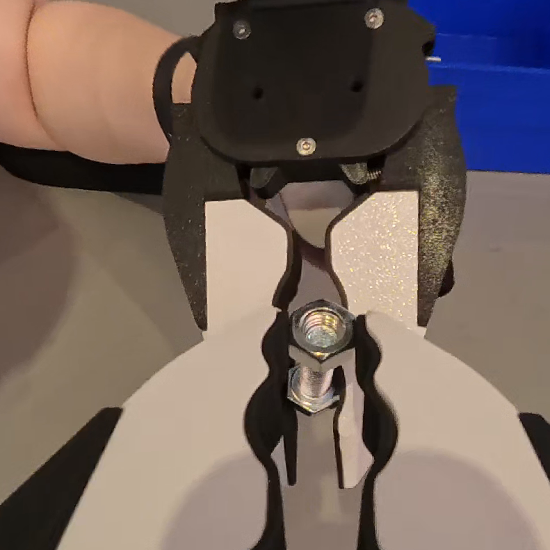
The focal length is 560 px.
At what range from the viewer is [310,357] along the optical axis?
0.14 m

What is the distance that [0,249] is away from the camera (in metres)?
0.42

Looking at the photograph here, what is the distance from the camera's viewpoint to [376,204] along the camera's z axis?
17.1 cm

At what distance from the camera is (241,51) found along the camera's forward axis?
0.18m

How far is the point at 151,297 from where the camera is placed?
0.40 m

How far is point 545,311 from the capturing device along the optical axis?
400 mm

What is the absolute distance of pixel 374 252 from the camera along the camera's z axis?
16.8 centimetres

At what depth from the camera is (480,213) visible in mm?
456

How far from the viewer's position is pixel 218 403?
0.09 metres

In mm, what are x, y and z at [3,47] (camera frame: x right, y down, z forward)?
(-162, -133, 384)

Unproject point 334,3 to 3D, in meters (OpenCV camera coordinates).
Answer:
(0.019, -0.079, 0.181)
